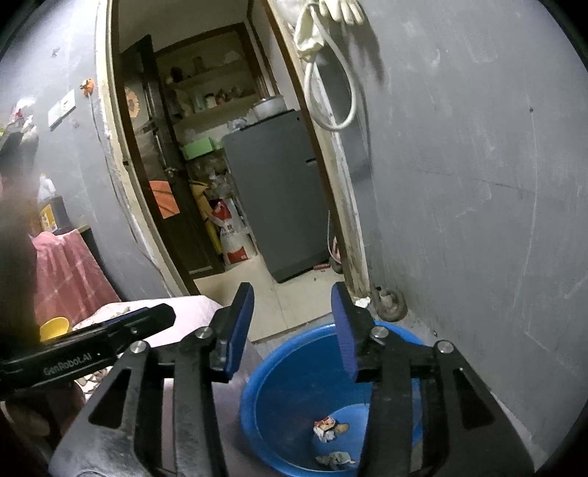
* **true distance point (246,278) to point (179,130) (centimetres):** 139.7
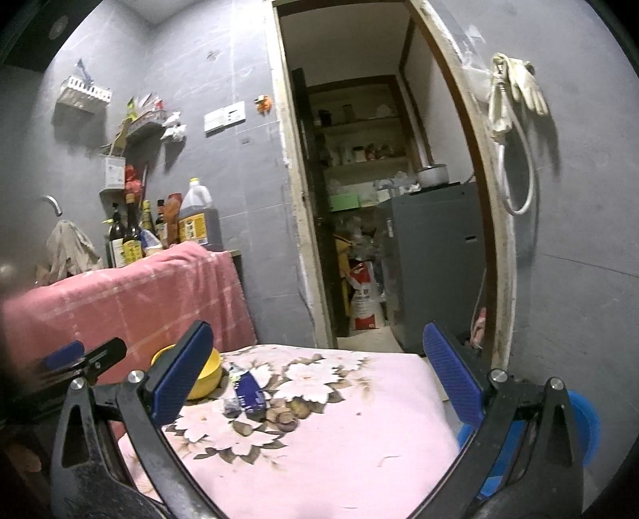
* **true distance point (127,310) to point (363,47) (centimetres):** 211.7
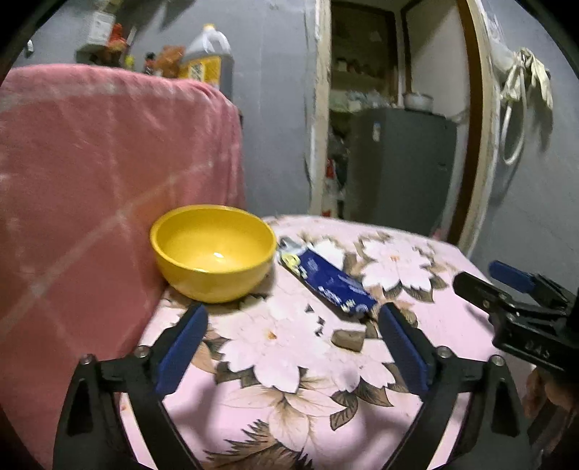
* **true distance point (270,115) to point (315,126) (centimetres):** 13.5
